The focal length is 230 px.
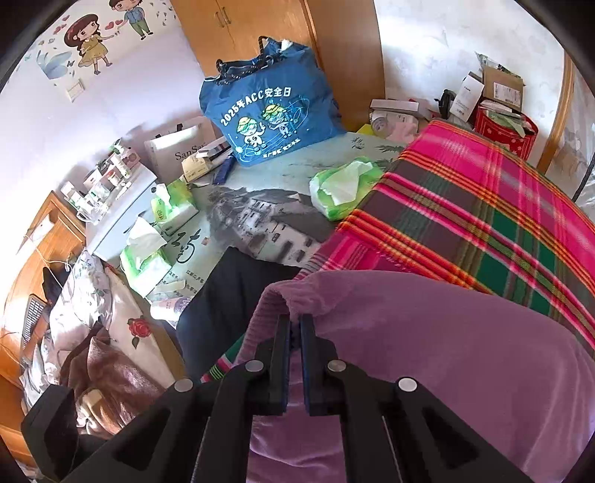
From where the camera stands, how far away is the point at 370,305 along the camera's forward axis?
151 millimetres

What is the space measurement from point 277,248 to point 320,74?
0.43m

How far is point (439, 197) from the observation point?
21.8 centimetres

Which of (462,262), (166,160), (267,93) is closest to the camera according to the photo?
(462,262)

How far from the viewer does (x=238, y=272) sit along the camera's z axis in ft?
1.10

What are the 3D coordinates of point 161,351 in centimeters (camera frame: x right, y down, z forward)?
(-42.7, 28.9, 59.7)

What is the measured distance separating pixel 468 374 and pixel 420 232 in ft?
0.47

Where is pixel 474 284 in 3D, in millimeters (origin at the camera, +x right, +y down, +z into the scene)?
(169, 21, 165)

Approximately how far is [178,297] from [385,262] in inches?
14.49

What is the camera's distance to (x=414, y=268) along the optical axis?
19.0 centimetres

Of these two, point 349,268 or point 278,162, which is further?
point 278,162

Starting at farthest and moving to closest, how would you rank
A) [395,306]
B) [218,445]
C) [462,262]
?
[462,262] > [395,306] > [218,445]

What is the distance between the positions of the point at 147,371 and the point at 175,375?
0.10 metres

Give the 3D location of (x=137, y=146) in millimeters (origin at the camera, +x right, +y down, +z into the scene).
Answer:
(-876, -638, 925)

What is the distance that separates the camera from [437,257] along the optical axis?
0.19 m

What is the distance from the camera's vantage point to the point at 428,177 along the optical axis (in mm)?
236

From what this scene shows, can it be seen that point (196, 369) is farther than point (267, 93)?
No

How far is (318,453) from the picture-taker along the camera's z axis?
11.3 cm

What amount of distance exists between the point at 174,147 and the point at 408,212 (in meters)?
1.10

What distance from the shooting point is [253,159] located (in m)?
0.52

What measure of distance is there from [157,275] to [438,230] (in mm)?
490

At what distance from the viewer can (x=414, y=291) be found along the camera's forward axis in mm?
154

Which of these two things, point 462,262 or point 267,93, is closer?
point 462,262
